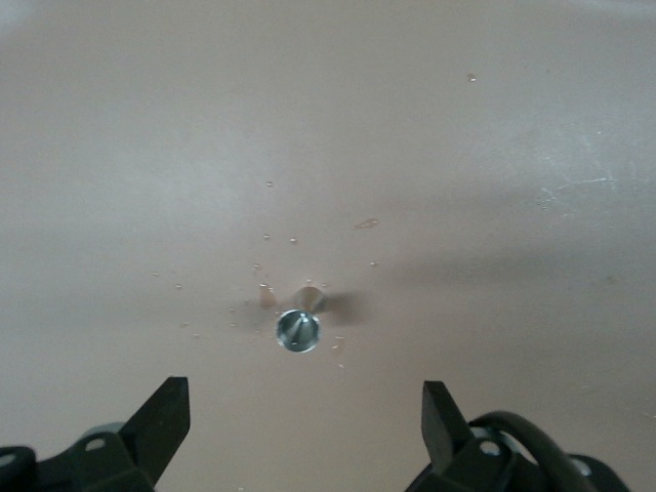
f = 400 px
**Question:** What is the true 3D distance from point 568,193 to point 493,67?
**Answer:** 185 mm.

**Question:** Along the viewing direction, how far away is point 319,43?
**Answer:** 492 mm.

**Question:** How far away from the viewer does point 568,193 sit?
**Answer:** 504 mm.

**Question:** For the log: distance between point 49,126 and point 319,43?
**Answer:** 373 mm.

